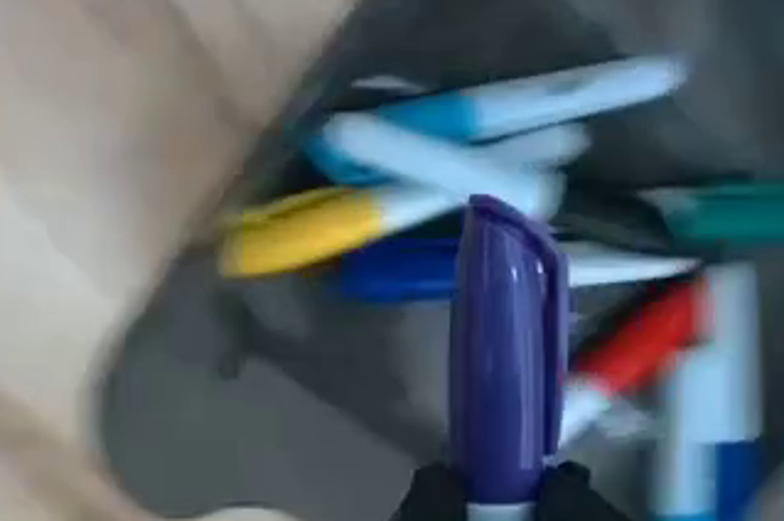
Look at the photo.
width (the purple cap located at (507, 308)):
0.014 m.
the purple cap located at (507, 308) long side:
0.036 m.
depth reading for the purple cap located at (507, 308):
0.097 m.
